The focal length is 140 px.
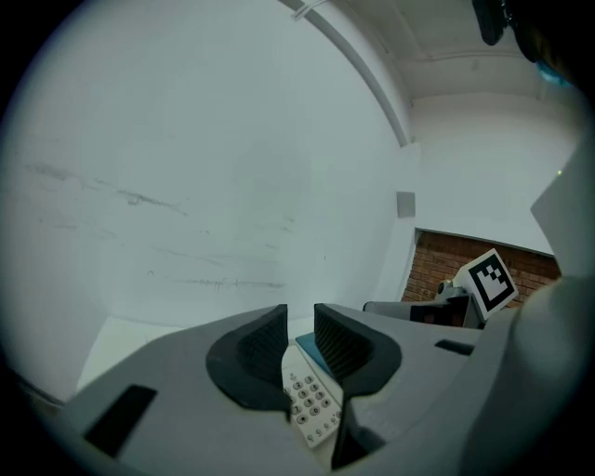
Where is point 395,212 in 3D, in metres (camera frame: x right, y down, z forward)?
(0.792, -0.202, 1.004)

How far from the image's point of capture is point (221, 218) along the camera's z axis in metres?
0.301

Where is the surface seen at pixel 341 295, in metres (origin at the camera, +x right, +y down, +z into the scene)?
(0.221, 0.297, 0.670)

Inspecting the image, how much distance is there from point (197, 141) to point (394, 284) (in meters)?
1.347

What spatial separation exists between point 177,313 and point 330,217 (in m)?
0.563

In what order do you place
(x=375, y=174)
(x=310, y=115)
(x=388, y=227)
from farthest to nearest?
(x=388, y=227), (x=375, y=174), (x=310, y=115)

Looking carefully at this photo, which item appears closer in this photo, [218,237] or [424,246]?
[218,237]

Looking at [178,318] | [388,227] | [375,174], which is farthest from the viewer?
[388,227]

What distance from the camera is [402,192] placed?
3.049 feet

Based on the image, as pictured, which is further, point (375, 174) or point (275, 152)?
point (375, 174)

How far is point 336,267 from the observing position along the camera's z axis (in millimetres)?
597

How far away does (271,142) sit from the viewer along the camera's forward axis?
1.103ft

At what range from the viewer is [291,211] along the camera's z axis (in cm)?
41.4

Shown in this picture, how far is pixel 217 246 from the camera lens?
0.997 ft

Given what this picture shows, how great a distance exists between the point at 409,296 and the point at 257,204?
1.410 m

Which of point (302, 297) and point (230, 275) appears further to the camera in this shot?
point (302, 297)

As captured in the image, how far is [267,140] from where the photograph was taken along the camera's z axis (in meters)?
0.328

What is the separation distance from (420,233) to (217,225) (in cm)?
147.6

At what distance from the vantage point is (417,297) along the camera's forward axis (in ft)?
3.115

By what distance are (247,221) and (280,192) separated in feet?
0.398

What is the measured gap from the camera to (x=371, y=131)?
63.6 cm

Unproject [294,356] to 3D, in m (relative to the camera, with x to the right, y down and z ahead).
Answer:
(-0.011, 0.326, 0.315)

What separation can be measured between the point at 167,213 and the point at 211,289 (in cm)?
20.5
